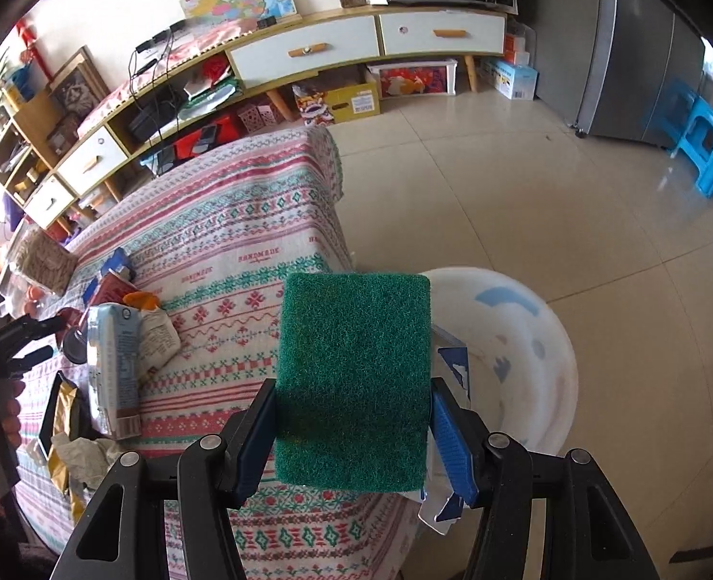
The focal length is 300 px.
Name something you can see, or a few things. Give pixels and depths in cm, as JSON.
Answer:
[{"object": "tiled floor", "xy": [569, 196], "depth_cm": 63.3}, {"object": "green sponge", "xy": [353, 379], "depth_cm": 10.3}]

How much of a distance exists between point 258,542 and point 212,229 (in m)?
0.299

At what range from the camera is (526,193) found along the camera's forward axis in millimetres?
653

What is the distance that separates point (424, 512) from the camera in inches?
3.75

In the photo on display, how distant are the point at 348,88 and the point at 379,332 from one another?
0.970 metres

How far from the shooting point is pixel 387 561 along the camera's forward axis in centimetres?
16.3

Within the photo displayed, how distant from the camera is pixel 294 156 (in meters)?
0.338

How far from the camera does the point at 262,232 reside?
0.280 metres

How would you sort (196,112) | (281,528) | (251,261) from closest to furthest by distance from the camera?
(281,528), (251,261), (196,112)

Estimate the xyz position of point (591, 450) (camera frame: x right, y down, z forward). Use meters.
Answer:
(0.444, 0.290, 0.359)

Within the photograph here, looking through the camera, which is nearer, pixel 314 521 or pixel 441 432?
pixel 441 432

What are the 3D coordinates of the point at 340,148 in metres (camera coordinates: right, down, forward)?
(-0.049, -0.436, 0.836)

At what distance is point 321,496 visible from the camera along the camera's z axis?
0.160 metres

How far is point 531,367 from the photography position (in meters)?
0.241

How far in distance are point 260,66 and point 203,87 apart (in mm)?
228

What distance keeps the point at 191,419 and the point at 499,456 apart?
0.224 metres

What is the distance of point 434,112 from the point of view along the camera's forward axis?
0.882 meters
